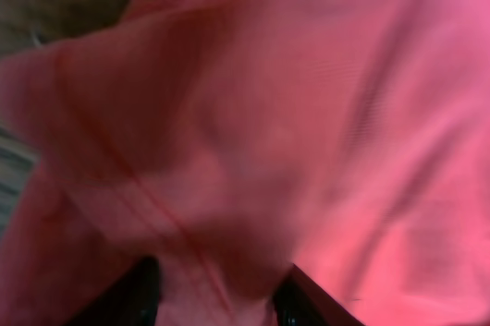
Wrist camera view: which way, up or down, to aim the gripper at the coral cloth seen at (266,134)? Answer in a sentence.
Answer:
To line up on the coral cloth seen at (266,134), the camera view shows the gripper should go up.
Which way is the coral cloth seen at (266,134), left or right of the gripper jaws? Answer in a sentence.
Answer:
With the gripper as reference, the coral cloth seen at (266,134) sits to the right.
